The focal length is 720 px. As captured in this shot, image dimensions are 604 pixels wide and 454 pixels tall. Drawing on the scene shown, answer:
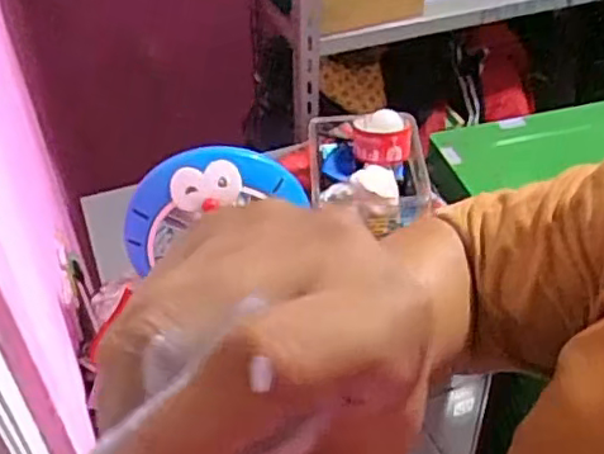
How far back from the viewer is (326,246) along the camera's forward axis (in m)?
0.164

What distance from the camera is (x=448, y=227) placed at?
0.408 m

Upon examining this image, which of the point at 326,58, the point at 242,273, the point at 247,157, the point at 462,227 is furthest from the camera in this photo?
the point at 326,58

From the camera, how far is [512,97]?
180.7cm

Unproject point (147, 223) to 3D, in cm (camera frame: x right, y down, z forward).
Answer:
(-19.4, -0.4, 91.6)

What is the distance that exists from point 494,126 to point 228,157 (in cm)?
62.6

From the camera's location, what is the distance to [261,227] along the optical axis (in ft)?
0.568

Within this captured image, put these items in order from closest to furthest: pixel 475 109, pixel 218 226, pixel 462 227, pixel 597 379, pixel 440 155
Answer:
pixel 218 226
pixel 597 379
pixel 462 227
pixel 440 155
pixel 475 109

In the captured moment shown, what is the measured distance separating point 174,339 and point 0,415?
0.480 m

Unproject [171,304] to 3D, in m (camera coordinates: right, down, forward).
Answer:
(-0.026, 0.016, 0.148)

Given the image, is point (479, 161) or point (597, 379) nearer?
point (597, 379)

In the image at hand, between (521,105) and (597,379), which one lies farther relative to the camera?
(521,105)

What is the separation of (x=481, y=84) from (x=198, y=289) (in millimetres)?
1709

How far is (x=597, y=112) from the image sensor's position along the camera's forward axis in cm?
135.5

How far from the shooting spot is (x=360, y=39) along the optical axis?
1.426 meters

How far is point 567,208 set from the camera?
36.2 centimetres

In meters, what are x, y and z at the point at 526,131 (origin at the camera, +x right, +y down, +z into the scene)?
(0.417, -0.178, 1.321)

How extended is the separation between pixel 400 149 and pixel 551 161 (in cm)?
46.0

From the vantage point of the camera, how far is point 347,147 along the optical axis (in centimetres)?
108.5

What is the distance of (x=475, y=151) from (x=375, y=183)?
41.3 centimetres

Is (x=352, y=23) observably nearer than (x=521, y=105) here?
Yes

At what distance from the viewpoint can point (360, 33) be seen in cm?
141.3

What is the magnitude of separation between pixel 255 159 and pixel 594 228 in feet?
1.948
